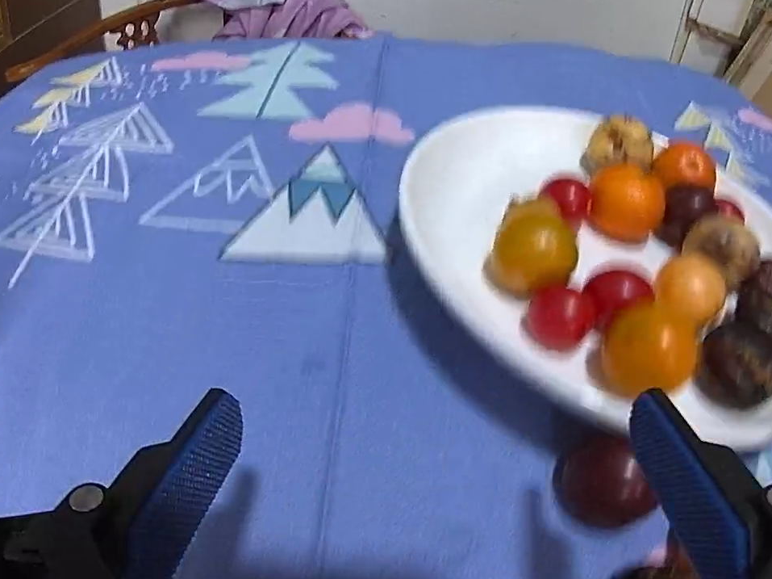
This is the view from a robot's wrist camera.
The true width of the small red tomato at (561, 315) is 2.7 cm.
The direct distance between the white plate at (484, 158) and the dark wrinkled fruit at (740, 374) works out to 18.7 cm.
The camera sees the white plate at a depth of 29.2 cm.
